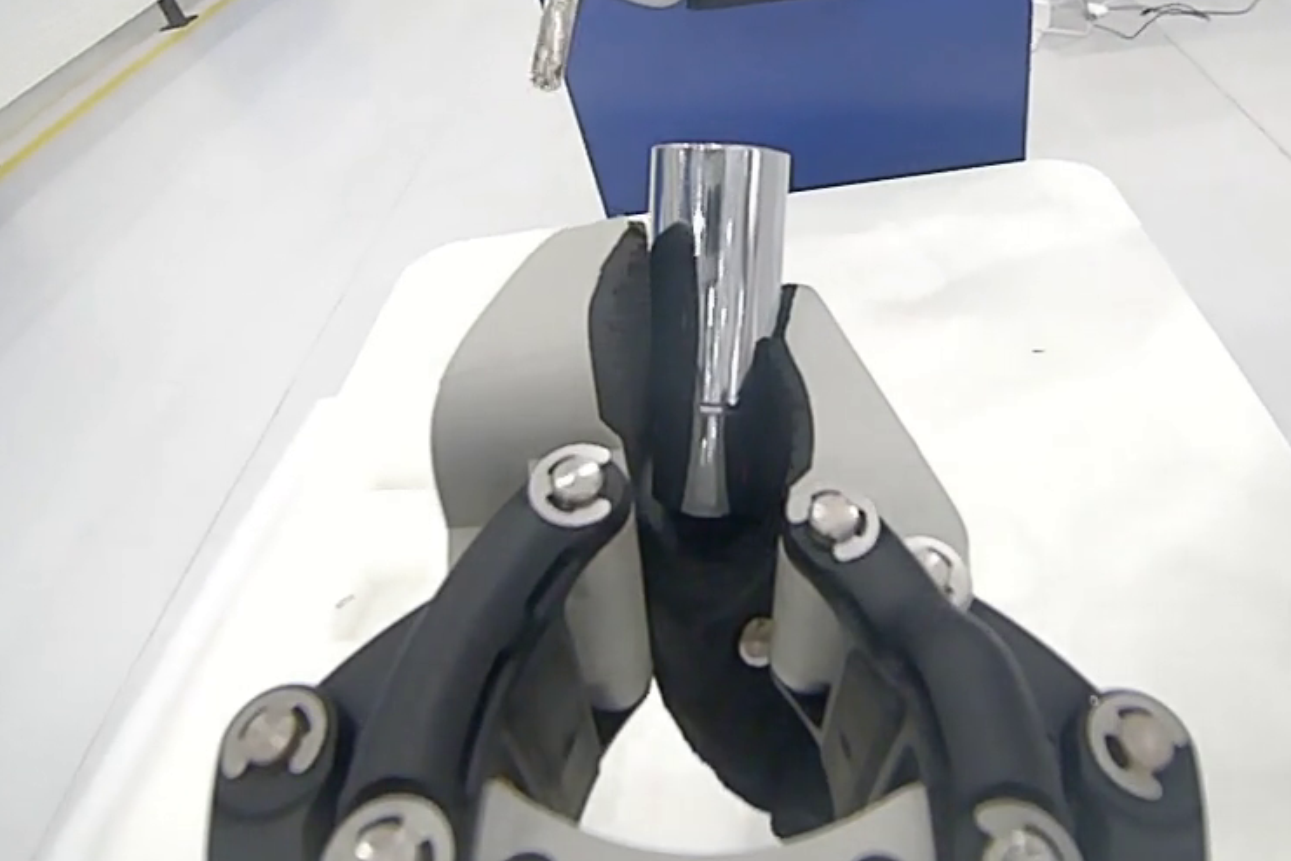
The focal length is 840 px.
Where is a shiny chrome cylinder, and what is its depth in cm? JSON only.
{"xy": [720, 281], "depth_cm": 11.3}
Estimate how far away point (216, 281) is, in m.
1.97
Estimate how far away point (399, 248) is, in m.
1.94
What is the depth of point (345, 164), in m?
2.34
